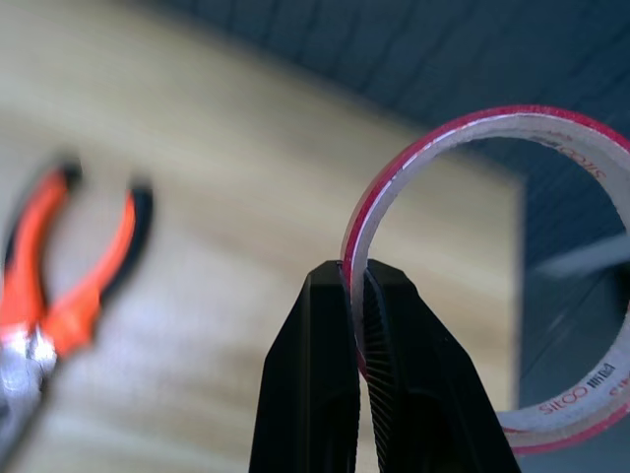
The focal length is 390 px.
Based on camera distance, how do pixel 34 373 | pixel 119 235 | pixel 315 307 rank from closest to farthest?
pixel 315 307 → pixel 34 373 → pixel 119 235

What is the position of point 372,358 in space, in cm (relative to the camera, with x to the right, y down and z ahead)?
(1.2, 2.3, 7.4)

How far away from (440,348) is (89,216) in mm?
181

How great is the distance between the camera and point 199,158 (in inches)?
8.62

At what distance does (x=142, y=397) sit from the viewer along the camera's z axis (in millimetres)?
170

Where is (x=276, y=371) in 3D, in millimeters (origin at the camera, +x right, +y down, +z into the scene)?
(-6, 22, 64)

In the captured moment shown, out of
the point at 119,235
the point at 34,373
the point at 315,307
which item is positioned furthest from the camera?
the point at 119,235

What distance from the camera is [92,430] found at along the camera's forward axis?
0.159 m

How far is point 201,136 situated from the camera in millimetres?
225

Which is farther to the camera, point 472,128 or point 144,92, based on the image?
point 144,92

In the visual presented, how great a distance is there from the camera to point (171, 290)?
7.43 inches

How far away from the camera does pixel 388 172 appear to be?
86 millimetres

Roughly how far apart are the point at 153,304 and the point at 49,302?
0.043m

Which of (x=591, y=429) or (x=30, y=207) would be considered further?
(x=30, y=207)

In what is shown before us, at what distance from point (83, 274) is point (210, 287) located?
0.058 metres

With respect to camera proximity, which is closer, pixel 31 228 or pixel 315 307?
pixel 315 307

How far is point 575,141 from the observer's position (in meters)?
0.086

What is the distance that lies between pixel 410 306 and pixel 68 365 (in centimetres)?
15.8

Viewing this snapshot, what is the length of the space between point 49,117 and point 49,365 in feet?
0.407

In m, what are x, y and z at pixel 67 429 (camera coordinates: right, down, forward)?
(-0.100, 0.079, 0.157)

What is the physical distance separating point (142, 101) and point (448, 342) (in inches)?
8.50

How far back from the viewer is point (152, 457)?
0.536ft

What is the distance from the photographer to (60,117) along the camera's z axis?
0.659 feet
